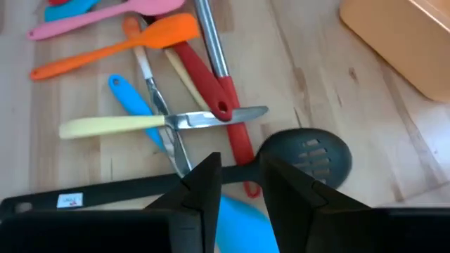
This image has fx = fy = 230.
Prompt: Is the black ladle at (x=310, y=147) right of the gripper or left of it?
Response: Right.

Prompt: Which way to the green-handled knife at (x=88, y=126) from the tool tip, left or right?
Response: Left.

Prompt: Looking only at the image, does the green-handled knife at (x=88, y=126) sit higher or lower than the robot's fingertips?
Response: Higher.

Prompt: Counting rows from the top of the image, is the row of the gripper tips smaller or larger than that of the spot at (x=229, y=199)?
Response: Smaller.

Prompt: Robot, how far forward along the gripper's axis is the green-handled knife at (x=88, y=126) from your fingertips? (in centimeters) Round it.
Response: 12 centimeters.

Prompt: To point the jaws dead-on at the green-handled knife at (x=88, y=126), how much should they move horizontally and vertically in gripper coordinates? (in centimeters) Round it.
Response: Left: 15 centimeters, then down: 3 centimeters.

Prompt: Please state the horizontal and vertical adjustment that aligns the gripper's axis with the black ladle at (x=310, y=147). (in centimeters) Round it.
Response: Right: 7 centimeters, then down: 4 centimeters.

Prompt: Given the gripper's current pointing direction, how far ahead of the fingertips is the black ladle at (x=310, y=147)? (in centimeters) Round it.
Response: 10 centimeters.

